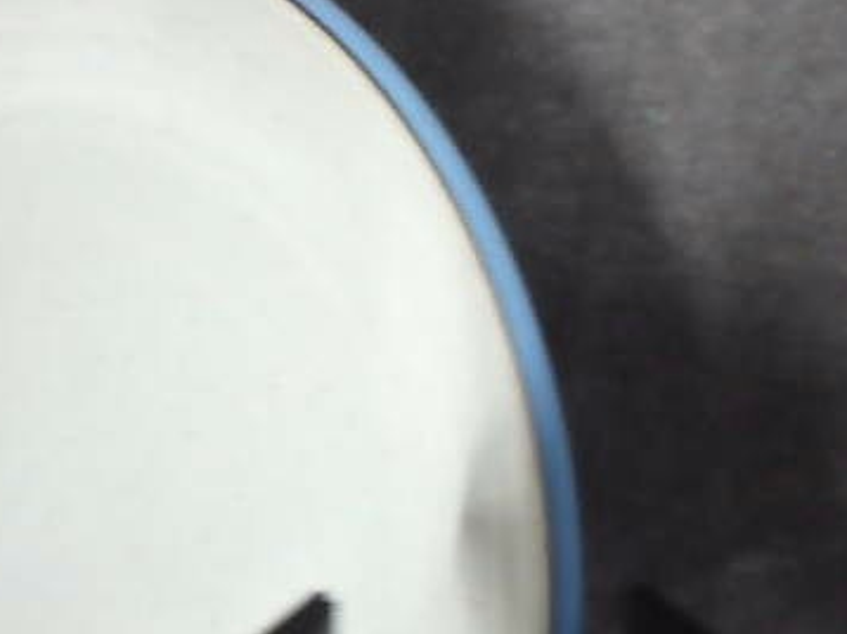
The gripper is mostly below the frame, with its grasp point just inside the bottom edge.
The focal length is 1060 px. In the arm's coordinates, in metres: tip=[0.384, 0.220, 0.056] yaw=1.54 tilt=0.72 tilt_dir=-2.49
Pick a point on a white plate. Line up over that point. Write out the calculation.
White plate: at (57, 400)
Where the gripper would land: (497, 624)
Error right in the image: about -0.085 m
Error up in the image: about 0.032 m
Image right, in the arm's axes = (cos(yaw), sin(yaw)) = (cos(1.54), sin(1.54)) = (0.031, 1.000)
Image up, in the arm's axes = (-sin(yaw), cos(yaw)) = (-1.000, 0.031)
Move = error right * image right + error up * image up = -0.085 * (0.031, 1.000) + 0.032 * (-1.000, 0.031) = (-0.035, -0.084) m
Goal = tip + move = (0.384, 0.220) + (-0.035, -0.084) = (0.349, 0.136) m
Length of the move = sqrt((-0.035)^2 + (-0.084)^2) = 0.091 m
Already lined up (within 0.02 m)? 0.091 >= 0.02, so no
